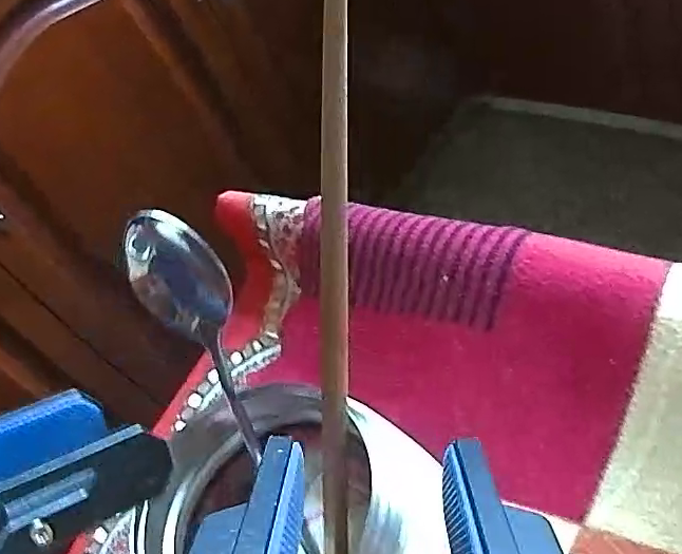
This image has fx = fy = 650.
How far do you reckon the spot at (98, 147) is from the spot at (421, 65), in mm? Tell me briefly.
The distance of the spot at (98, 147) from the spot at (421, 65) is about 601 millimeters.
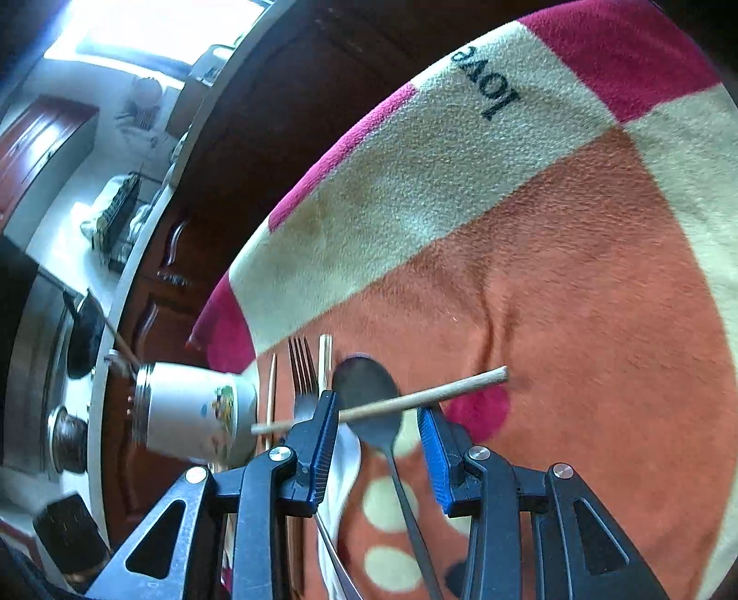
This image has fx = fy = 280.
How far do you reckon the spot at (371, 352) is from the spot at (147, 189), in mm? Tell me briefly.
The distance of the spot at (371, 352) from the spot at (147, 189) is about 1693 millimeters.
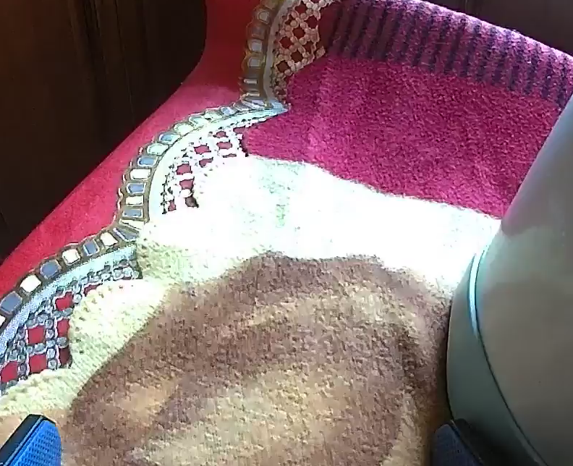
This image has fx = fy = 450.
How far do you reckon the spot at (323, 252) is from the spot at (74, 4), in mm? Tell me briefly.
The distance of the spot at (323, 252) from the spot at (74, 4) is about 593 millimeters.
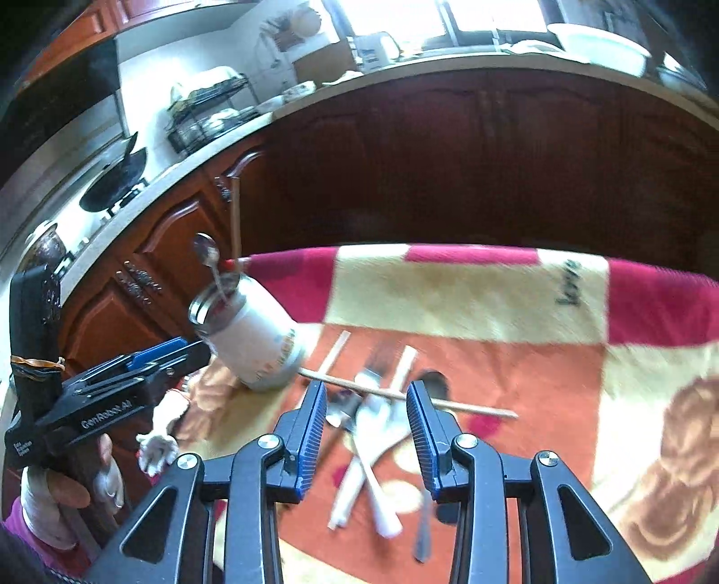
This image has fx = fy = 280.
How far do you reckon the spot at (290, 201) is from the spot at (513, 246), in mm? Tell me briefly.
The distance of the spot at (290, 201) from the spot at (513, 246) is about 927 millimeters.
